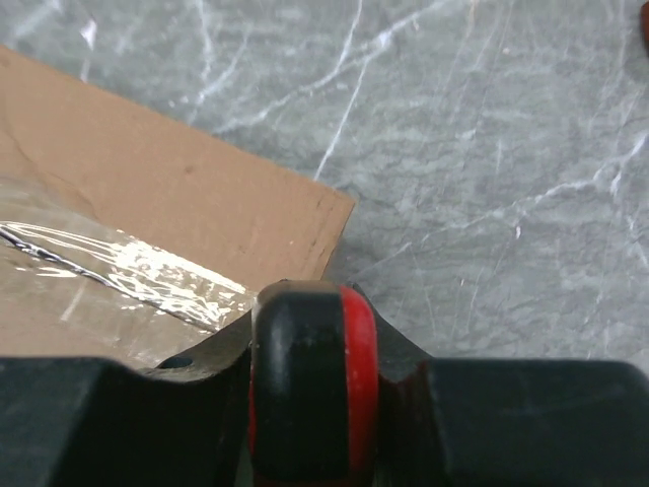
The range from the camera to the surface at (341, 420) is 6.8 cm.
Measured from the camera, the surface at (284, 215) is 18.4 cm away.
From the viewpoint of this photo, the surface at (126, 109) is 19.0 cm away.
